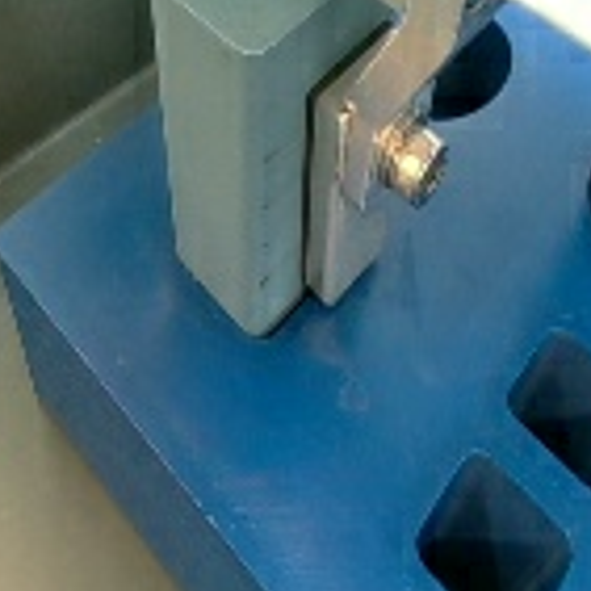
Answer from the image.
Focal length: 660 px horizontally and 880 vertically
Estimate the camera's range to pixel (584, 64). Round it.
8 in

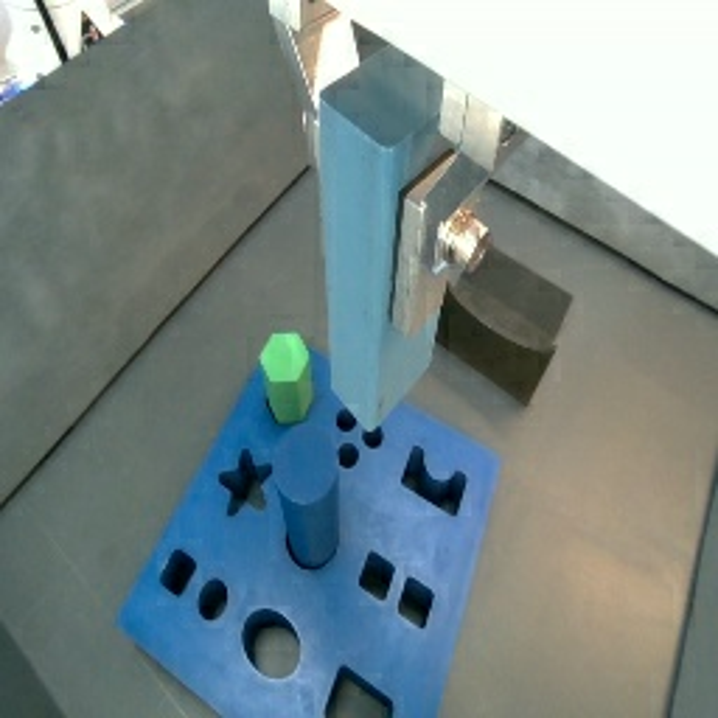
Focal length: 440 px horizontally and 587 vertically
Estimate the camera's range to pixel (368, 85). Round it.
5 in

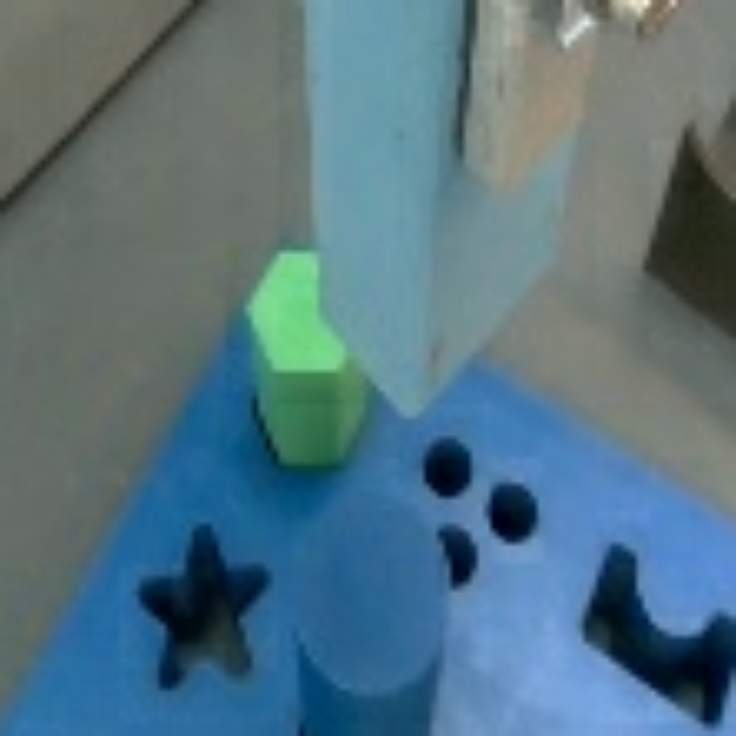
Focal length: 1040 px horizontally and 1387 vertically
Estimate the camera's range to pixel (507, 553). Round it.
15 in

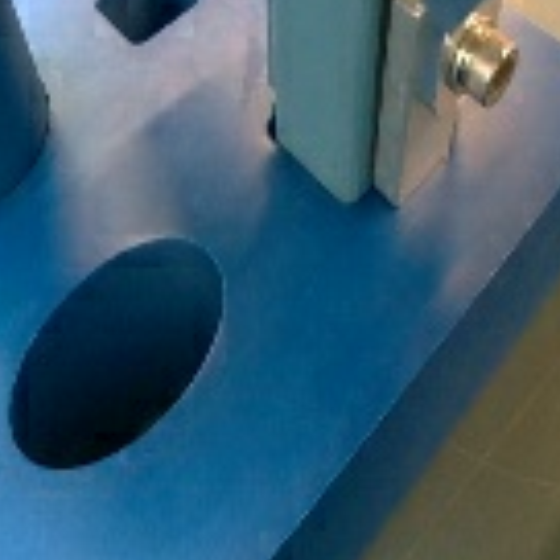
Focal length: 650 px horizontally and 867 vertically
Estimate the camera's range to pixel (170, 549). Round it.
4 in

